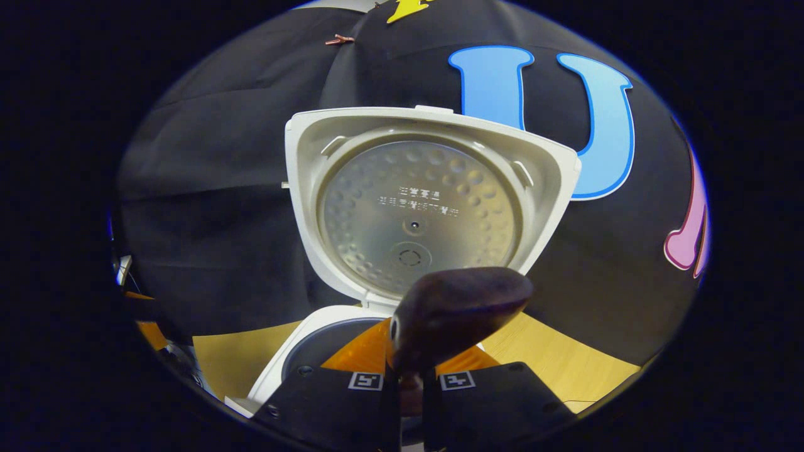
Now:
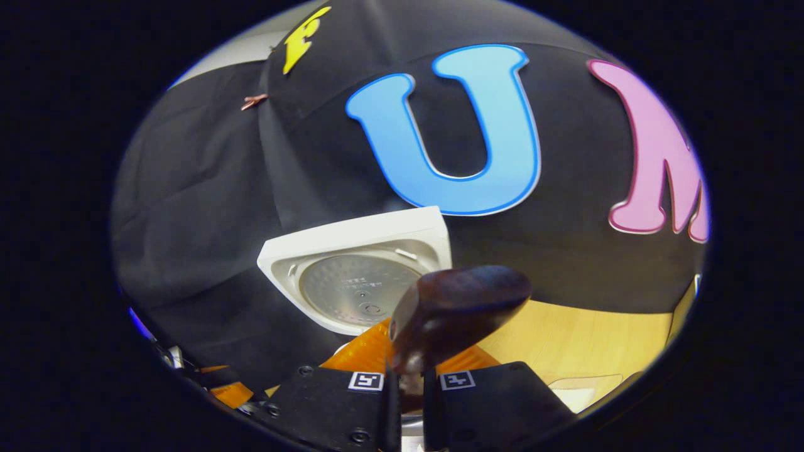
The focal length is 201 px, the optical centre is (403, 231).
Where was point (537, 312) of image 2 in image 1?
[540, 333]
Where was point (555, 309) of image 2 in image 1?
[557, 334]
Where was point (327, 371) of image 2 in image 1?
on the gripper
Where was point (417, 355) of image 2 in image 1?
on the gripper
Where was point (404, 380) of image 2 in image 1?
on the gripper
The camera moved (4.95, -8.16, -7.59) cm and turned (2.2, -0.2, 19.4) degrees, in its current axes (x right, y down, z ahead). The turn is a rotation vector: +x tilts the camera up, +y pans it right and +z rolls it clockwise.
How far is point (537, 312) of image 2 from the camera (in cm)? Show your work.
Same point in image 1: (540, 333)
Lens distortion: too large to triangulate
Depth by eye ~ 40.9 cm
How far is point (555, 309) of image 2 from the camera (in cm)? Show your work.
Same point in image 1: (557, 334)
Lens distortion: too large to triangulate
Depth by eye ~ 38.9 cm
